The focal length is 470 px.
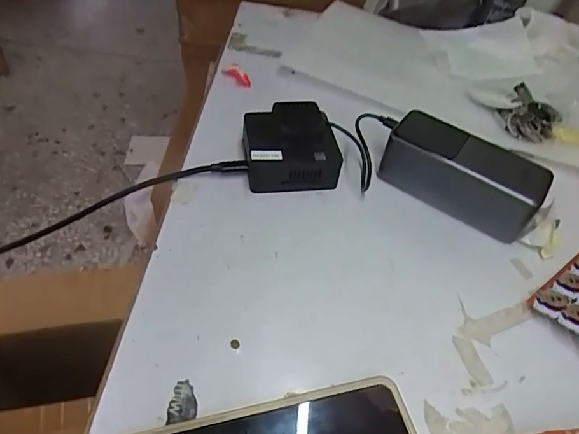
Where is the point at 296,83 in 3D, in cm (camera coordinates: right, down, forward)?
(0.8, -15.3, 53.2)

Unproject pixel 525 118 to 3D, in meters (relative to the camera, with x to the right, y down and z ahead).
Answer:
(0.244, -0.102, 0.483)

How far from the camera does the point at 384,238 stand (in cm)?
38.3

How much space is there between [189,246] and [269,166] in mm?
93

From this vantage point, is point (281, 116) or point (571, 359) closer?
point (571, 359)

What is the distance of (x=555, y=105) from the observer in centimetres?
49.2

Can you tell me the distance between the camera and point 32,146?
1.692 metres

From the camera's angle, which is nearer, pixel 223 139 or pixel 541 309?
pixel 541 309

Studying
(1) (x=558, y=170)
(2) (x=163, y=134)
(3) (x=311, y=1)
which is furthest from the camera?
(2) (x=163, y=134)

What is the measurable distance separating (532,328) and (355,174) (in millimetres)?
190

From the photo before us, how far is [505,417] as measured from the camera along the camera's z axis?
0.295 m

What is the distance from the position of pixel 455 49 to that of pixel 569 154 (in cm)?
17.8

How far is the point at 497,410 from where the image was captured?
0.298 meters

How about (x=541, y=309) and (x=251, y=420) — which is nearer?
(x=251, y=420)

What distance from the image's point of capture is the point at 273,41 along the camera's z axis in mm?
581

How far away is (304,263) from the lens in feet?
1.197

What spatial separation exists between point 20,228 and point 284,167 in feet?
3.931

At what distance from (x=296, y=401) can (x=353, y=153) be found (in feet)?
0.839

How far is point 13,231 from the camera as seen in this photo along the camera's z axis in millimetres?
1315

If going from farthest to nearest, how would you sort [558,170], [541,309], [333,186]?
[558,170], [333,186], [541,309]

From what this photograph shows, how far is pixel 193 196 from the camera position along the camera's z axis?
39.0 centimetres

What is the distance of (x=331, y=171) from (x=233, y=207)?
8.8 centimetres

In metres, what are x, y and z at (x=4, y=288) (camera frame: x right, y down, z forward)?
(-0.690, 0.173, 1.130)
